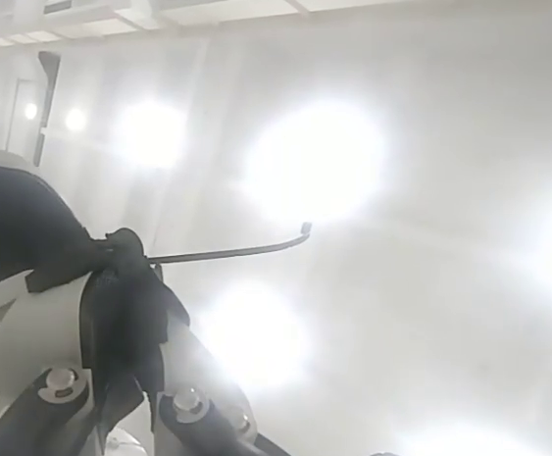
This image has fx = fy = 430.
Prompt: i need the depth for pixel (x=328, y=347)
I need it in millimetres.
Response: It's 2648 millimetres away.

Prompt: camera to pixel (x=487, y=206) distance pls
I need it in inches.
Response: The camera is 92.9 inches from pixel (x=487, y=206).

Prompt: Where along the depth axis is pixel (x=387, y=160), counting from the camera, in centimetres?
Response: It's roughly 263.2 centimetres from the lens.

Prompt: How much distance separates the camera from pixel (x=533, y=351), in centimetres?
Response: Roughly 216.3 centimetres.

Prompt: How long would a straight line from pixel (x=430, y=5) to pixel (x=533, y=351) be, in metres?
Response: Best guess: 1.631 metres.

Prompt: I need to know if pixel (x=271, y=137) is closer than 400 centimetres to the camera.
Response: Yes

